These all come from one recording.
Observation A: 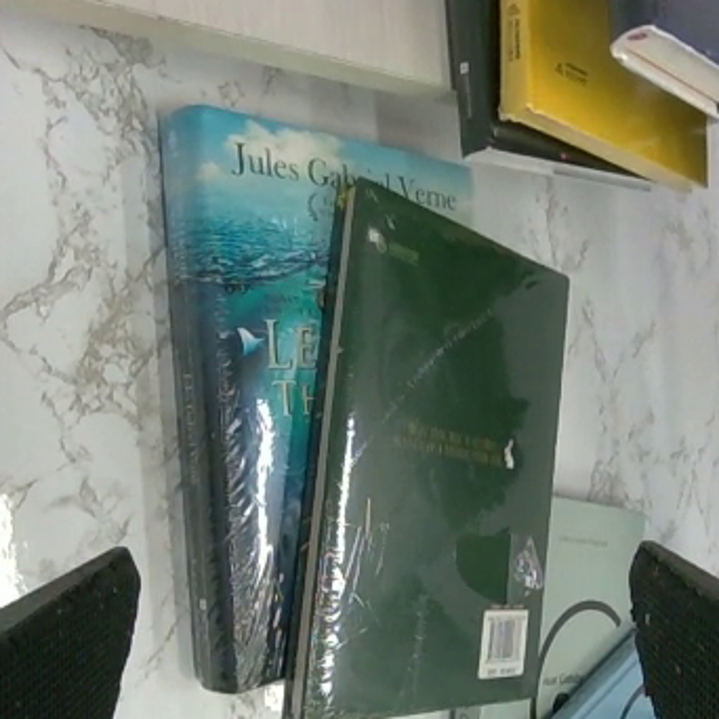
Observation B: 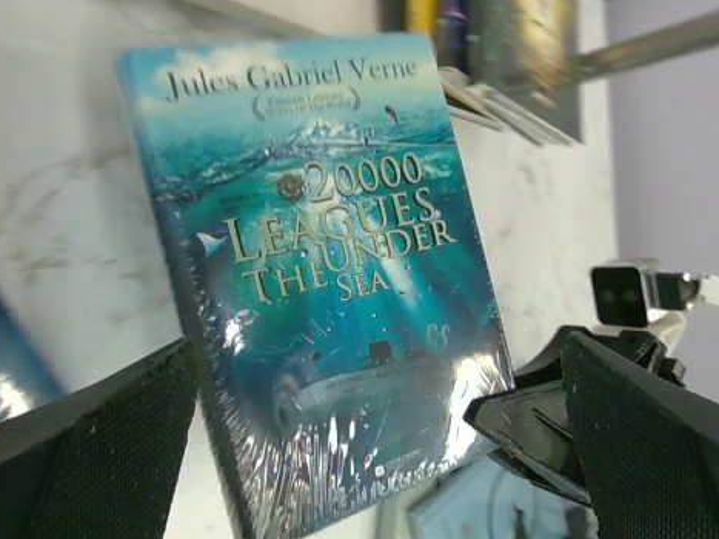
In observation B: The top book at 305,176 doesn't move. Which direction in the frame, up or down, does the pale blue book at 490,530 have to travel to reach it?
up
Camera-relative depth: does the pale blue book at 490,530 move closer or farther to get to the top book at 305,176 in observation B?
closer
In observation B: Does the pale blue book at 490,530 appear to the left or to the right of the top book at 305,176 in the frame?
right
